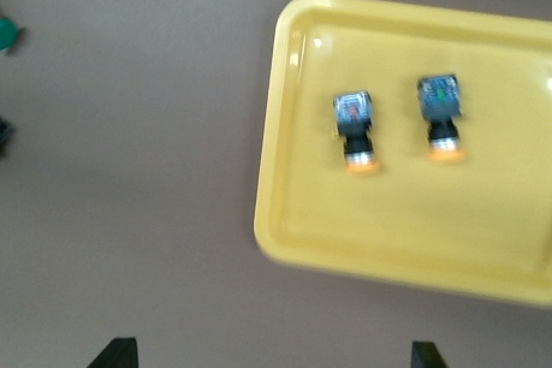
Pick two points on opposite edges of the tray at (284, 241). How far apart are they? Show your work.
True span ≈ 26.7 cm
Edge pixels: (430, 285), (464, 12)
Span in the image = √((464 − 430)² + (285 − 12)²) = 275 px
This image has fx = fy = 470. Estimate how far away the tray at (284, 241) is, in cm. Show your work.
Depth = focal length × true span ÷ span in the image = 470 × 26.7 ÷ 275 = 45.6 cm
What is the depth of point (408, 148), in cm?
47.2
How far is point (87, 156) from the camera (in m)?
0.514
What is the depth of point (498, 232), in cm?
47.8
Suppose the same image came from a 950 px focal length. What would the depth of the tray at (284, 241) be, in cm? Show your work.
Depth = focal length × true span ÷ span in the image = 950 × 26.7 ÷ 275 = 92.2 cm
